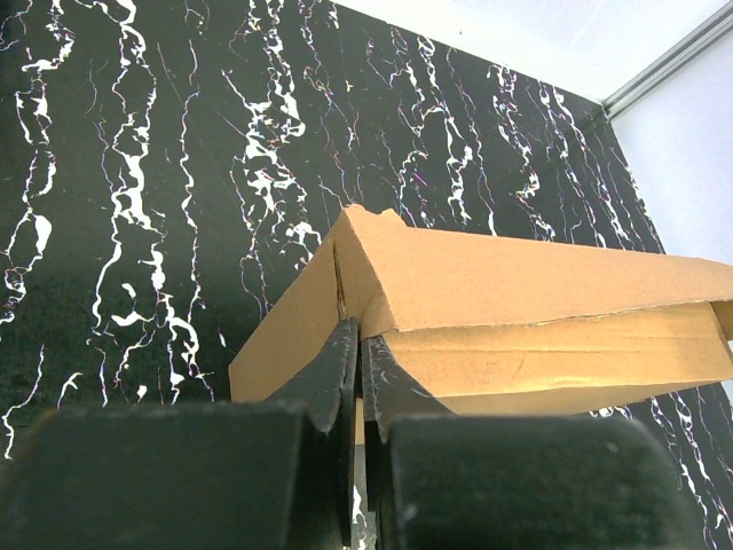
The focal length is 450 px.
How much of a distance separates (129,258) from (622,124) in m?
0.835

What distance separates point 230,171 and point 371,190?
13.3cm

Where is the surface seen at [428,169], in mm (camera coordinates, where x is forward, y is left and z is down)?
(484, -66, -119)

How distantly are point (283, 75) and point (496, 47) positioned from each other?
1.209 feet

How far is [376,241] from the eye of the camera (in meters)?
0.155

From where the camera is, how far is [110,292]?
28.9 centimetres

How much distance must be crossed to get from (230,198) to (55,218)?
119 millimetres

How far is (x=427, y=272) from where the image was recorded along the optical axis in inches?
5.98

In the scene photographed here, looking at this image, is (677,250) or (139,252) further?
(677,250)

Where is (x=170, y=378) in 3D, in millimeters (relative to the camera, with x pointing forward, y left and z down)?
(286, 128, 64)

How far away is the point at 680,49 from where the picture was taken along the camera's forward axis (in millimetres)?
706

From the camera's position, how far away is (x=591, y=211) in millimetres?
609

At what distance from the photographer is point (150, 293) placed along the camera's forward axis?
0.300m

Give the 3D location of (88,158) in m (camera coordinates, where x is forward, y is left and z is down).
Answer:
(0.317, 0.200, -0.086)

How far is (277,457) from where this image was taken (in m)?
0.033

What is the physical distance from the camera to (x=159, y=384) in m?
0.282

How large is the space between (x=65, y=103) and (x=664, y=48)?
843 mm

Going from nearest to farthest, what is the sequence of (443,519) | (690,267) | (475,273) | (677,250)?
(443,519), (475,273), (690,267), (677,250)

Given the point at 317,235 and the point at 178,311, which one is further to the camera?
the point at 317,235

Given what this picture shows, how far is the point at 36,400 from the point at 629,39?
33.80 inches

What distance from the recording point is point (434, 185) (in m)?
0.478

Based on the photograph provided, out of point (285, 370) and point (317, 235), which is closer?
point (285, 370)

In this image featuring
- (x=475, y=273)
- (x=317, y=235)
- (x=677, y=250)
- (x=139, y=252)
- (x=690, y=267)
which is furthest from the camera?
(x=677, y=250)
